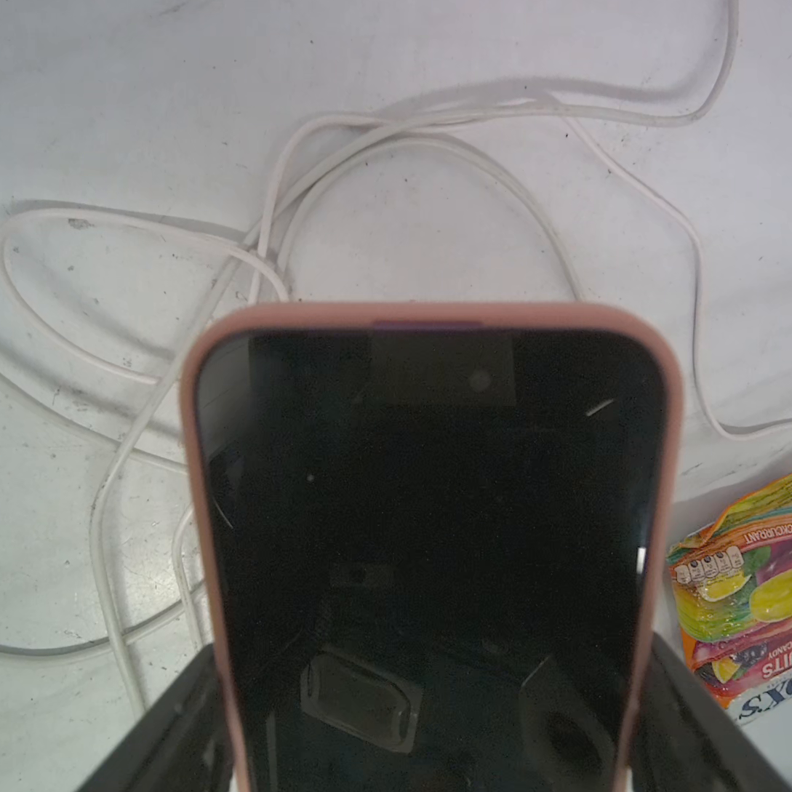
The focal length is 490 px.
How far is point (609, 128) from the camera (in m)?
0.259
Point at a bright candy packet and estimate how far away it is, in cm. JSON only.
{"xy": [757, 577], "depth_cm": 29.4}
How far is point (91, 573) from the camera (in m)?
0.226
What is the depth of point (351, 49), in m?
0.221
